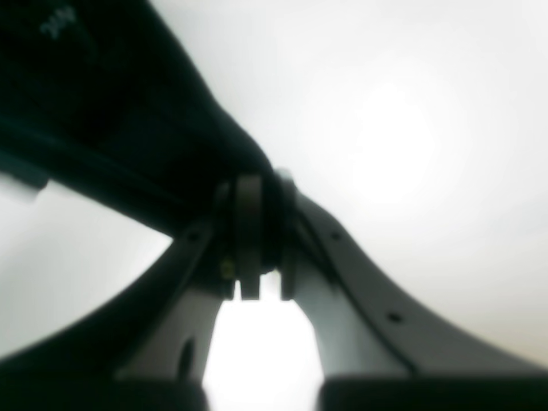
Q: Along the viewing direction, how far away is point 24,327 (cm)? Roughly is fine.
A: 34
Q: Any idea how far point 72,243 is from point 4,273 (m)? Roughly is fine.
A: 0.08
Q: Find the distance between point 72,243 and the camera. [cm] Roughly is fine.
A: 41
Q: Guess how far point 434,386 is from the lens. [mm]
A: 38
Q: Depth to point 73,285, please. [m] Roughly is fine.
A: 0.39
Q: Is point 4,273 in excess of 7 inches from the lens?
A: Yes
